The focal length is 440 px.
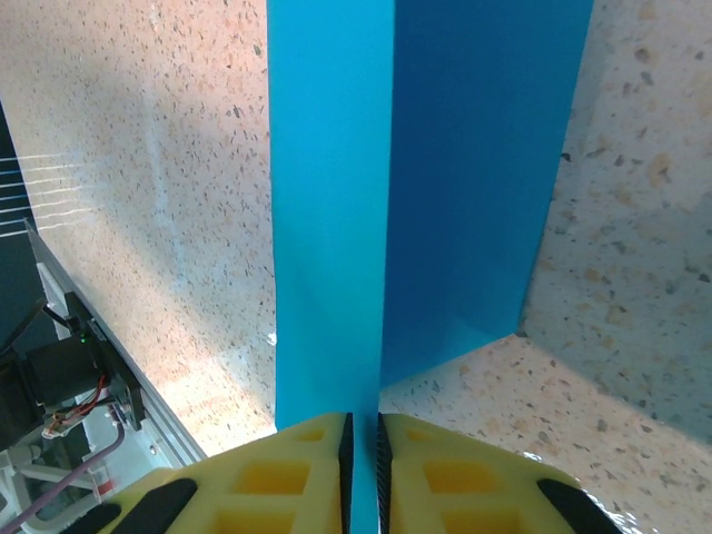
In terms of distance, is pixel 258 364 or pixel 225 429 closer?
pixel 258 364

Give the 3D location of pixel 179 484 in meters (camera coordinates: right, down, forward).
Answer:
(-0.025, 0.030, 0.061)

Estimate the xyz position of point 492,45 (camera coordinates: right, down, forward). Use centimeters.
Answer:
(2.4, -4.1, 7.8)

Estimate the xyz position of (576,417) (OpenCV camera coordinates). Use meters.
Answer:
(0.052, 0.034, 0.102)

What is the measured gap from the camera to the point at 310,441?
0.247 ft

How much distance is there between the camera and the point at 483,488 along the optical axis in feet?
0.222

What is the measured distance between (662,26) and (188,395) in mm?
324

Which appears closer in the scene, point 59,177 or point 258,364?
point 258,364

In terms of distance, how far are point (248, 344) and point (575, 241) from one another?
0.546ft

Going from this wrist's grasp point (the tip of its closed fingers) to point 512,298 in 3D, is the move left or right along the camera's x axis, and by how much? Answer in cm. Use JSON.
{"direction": "right", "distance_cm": 3.5}

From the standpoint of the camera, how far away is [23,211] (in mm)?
636

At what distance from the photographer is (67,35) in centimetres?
27.9

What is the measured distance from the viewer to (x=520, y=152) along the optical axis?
0.288 ft

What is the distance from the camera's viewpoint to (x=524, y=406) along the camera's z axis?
0.111 m

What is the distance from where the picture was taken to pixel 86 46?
0.260 m

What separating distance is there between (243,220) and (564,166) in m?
0.133

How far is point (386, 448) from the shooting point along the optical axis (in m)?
0.075

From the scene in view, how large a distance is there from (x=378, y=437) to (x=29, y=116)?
515 millimetres

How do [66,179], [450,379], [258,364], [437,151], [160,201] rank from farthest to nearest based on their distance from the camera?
[66,179]
[160,201]
[258,364]
[450,379]
[437,151]

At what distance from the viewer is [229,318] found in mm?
224

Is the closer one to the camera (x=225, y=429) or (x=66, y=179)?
(x=225, y=429)

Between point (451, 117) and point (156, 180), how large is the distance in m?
0.206

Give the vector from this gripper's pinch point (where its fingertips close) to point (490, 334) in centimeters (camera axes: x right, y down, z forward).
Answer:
(3.1, -1.9, 1.4)

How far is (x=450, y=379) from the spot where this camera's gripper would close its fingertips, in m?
0.043

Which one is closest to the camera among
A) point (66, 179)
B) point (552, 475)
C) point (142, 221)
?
point (552, 475)

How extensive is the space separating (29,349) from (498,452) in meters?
0.564

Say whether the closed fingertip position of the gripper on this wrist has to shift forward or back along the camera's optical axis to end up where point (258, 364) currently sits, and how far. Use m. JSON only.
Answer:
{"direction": "forward", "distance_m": 0.122}
